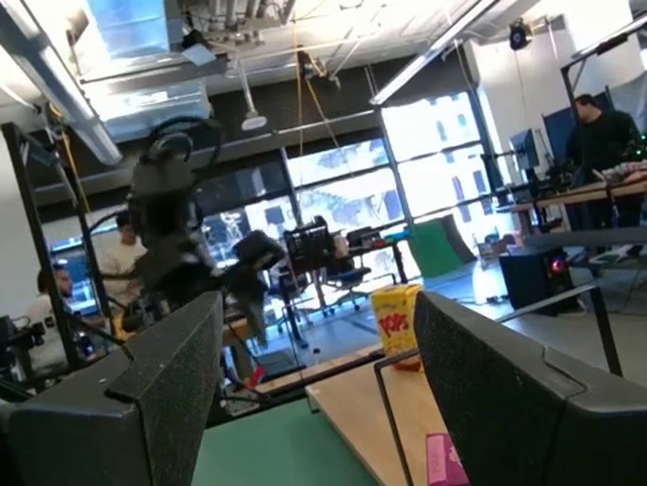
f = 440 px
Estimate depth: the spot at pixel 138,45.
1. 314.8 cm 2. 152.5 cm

1. 314.8 cm

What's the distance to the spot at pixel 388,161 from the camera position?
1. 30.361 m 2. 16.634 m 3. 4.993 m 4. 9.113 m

3. 4.993 m

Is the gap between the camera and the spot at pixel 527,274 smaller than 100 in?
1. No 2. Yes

1. No

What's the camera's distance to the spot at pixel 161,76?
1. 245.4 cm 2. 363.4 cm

2. 363.4 cm

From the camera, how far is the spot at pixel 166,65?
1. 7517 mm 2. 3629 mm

2. 3629 mm

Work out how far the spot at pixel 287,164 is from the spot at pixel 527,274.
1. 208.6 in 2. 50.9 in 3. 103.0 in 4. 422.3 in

3. 103.0 in

